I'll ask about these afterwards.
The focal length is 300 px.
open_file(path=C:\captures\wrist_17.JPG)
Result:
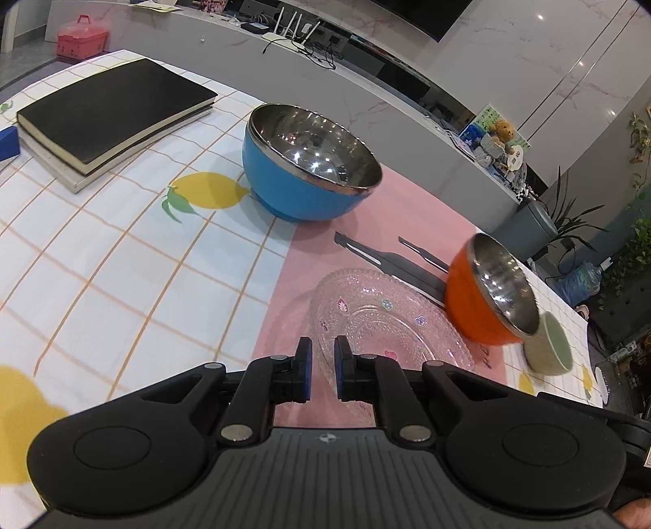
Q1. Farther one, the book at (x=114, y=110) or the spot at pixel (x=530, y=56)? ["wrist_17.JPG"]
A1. spot at pixel (x=530, y=56)

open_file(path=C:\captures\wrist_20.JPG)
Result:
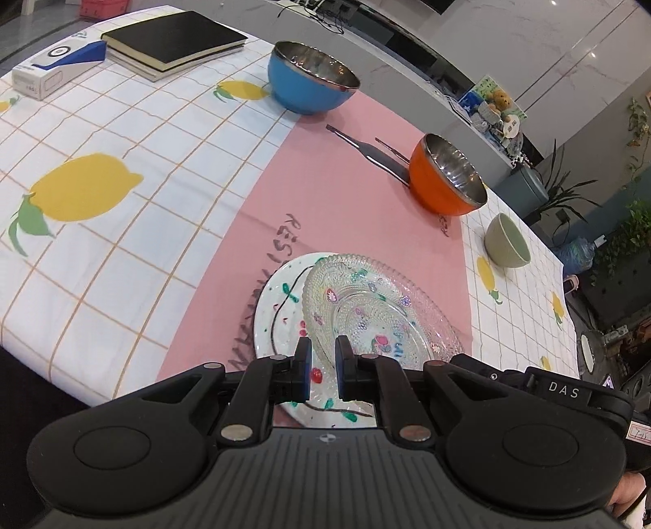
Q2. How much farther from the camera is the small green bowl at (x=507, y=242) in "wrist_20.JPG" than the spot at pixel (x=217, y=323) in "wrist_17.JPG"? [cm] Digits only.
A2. 21.1

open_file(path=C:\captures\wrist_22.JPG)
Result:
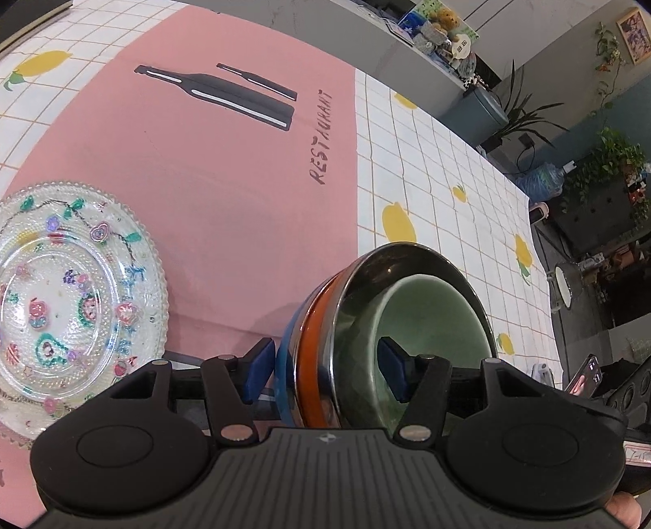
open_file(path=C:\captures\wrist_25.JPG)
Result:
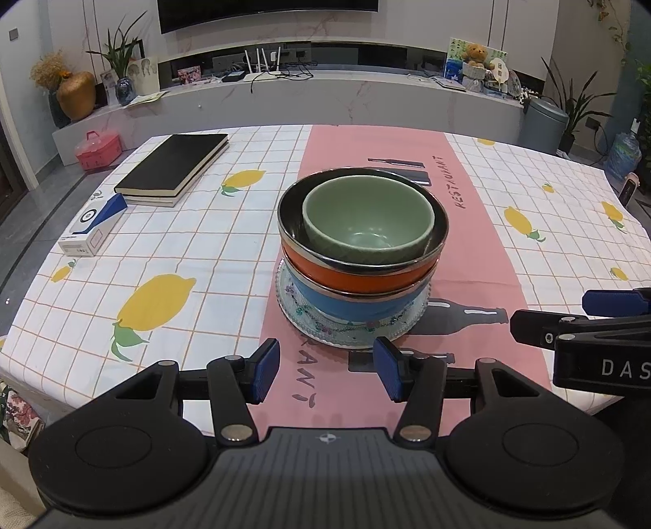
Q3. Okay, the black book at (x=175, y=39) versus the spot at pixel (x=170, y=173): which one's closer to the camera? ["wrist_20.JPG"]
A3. spot at pixel (x=170, y=173)

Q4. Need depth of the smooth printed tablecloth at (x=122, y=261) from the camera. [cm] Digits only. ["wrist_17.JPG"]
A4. 16.6

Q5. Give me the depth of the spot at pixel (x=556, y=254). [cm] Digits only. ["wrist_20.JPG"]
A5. 196.8

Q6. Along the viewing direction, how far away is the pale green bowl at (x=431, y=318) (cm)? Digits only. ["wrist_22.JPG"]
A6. 16.6

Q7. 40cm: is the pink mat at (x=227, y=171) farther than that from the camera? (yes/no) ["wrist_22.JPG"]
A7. no

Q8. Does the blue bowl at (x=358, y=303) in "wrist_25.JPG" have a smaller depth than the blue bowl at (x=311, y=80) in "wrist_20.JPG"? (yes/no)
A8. yes

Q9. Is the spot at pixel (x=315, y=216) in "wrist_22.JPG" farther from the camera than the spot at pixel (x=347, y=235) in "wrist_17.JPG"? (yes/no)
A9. no

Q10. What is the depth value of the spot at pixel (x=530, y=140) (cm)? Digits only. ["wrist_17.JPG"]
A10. 133.2

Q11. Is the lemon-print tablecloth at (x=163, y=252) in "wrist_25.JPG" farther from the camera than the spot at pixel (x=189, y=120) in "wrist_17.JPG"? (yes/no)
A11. yes

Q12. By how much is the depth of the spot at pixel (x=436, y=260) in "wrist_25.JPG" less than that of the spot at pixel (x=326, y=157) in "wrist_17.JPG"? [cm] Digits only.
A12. 7.9

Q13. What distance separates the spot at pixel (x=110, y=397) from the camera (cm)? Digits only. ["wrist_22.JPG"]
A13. 6.2

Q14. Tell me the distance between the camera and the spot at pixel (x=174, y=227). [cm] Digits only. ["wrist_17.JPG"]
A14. 20.2

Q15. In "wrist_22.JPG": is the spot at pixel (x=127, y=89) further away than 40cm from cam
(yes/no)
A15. no

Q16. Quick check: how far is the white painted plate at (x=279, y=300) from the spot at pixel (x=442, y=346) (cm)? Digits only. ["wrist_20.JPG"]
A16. 12.1

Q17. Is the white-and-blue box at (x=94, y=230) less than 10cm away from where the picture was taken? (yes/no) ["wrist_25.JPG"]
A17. no

